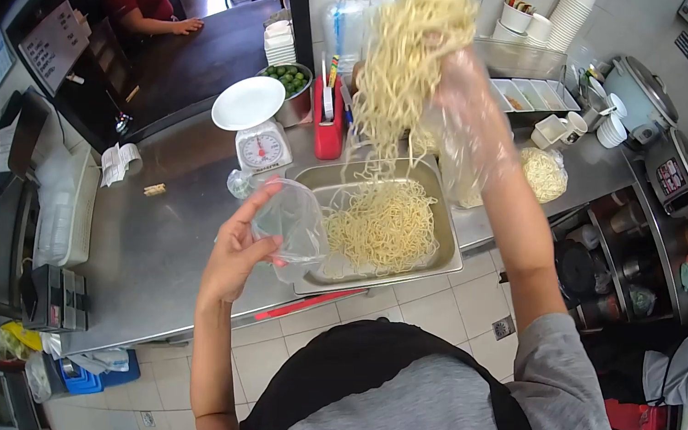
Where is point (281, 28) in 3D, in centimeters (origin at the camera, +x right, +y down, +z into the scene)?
(-20.1, -55.9, 69.2)

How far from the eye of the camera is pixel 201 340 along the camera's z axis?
0.276m

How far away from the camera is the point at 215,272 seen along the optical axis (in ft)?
0.881

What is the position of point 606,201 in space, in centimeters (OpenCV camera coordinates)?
(123.6, -10.9, 90.8)

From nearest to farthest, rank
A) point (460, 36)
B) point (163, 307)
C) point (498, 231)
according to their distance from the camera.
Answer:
point (460, 36) < point (498, 231) < point (163, 307)

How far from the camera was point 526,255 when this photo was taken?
0.271m

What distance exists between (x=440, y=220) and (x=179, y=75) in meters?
0.929

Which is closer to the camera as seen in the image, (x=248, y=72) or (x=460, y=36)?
(x=460, y=36)

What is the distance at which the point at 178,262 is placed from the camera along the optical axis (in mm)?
572

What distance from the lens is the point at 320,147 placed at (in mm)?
612

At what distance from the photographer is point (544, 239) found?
264 mm

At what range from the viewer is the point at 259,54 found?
2.524 feet

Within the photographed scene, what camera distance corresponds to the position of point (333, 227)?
0.571m

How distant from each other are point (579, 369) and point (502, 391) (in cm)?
7.5

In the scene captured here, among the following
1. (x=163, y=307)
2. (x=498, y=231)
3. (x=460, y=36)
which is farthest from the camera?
(x=163, y=307)

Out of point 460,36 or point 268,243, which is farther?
point 268,243

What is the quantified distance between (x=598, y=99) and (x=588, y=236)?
737 mm

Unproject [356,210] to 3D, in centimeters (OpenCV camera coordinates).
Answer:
(2.6, -0.9, 58.9)

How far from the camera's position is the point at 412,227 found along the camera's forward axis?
0.545 meters

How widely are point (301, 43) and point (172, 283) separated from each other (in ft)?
2.196

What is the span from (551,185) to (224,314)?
2.417ft

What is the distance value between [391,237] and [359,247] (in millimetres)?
68

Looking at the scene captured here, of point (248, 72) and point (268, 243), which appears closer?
point (268, 243)
